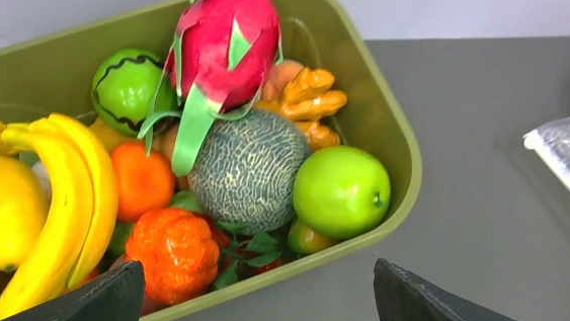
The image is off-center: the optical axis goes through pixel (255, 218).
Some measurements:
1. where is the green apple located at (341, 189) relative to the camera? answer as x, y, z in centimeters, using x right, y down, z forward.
6.7, -2.2, 30.8
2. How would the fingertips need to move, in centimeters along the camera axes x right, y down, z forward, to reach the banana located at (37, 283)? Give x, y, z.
-15.7, 2.7, 13.2
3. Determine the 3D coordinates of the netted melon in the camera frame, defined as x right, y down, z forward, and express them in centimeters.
-0.3, -5.1, 32.9
